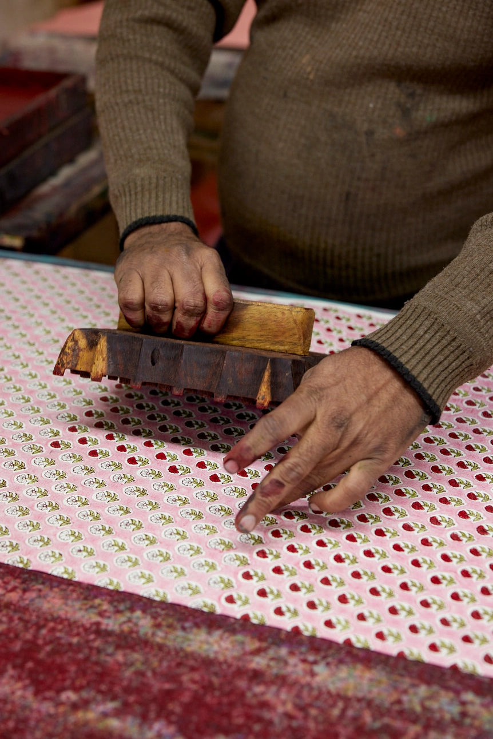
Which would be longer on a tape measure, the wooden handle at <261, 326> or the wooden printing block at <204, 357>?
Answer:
the wooden printing block
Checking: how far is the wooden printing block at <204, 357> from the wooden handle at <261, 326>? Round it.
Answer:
approximately 9 centimeters
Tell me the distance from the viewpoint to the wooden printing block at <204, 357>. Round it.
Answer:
approximately 88 centimeters
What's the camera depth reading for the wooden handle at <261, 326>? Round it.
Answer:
approximately 95 centimeters
